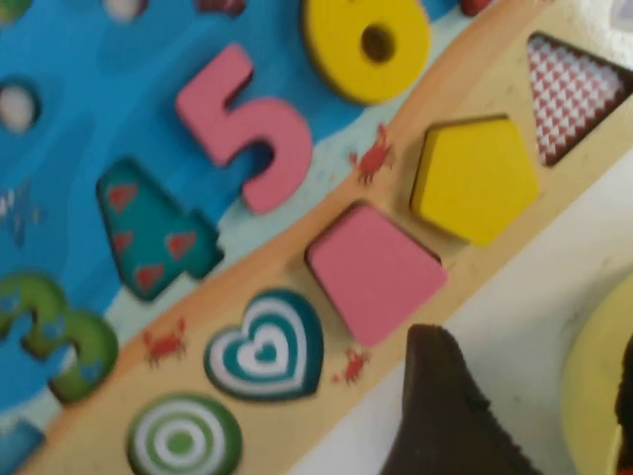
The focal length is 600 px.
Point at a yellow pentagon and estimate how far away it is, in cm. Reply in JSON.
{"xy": [475, 178], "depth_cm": 16.9}
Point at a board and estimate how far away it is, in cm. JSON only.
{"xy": [120, 69], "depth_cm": 15.9}
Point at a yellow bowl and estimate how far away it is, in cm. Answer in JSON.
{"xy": [593, 396], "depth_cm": 16.9}
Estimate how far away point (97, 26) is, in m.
0.16
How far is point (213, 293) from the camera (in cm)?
17.5
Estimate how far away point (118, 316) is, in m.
0.17
